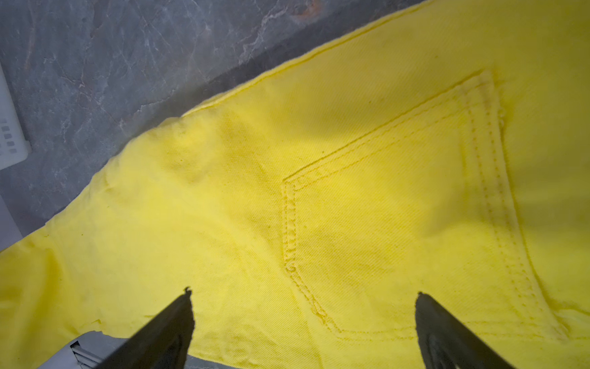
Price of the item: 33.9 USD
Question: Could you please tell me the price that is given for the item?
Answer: 33.9 USD

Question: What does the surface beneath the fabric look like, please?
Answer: Dark grey with light, marble-like veins

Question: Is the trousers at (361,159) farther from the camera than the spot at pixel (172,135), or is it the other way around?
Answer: the spot at pixel (172,135)

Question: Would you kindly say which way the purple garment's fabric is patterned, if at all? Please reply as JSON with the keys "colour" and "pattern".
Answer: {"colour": "yellow, not purple", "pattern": "none, it is plain"}

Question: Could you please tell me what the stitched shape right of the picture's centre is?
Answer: It is a pocket sewn onto the garment.

